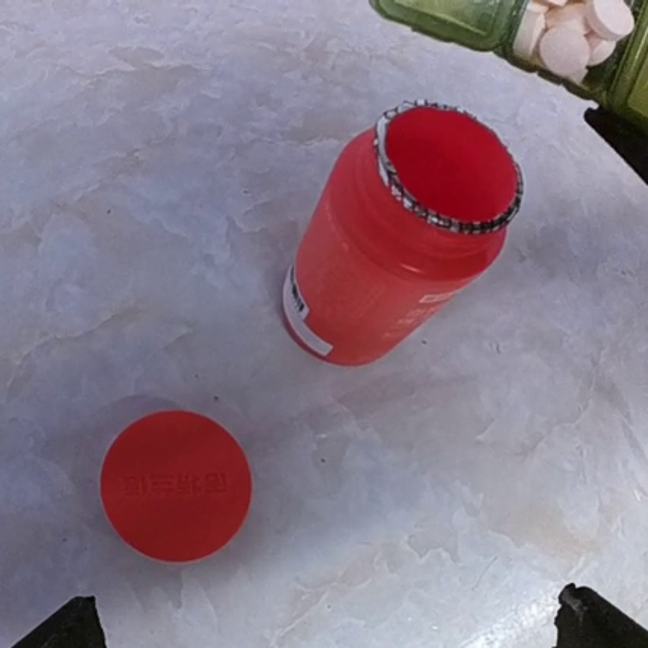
Moving the red bottle at pixel <421, 197> only sideways to close the gap with the red cap at pixel <176, 476>, does it go left or right?
A) right
B) left
B)
A scanner reads this picture one horizontal line at a time, beginning with the top line. Which of the red bottle at pixel <421, 197> or the red cap at pixel <176, 476> does it reach first?
A) the red bottle
B) the red cap
A)
Sweeping the red bottle at pixel <421, 197> closer to the red cap at pixel <176, 476>: fingers go on which side of the red bottle at pixel <421, 197>, right or left, in the camera view?
A) left
B) right
B)
